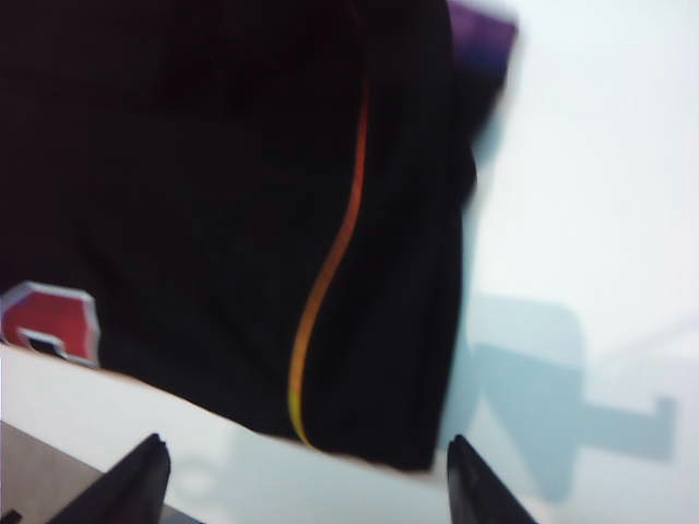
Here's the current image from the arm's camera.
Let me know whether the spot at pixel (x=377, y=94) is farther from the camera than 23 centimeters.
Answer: No
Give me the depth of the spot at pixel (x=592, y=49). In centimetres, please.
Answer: 15.4
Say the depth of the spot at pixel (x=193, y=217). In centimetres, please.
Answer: 21.8
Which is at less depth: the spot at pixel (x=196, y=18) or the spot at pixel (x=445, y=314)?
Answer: spot at pixel (x=445, y=314)
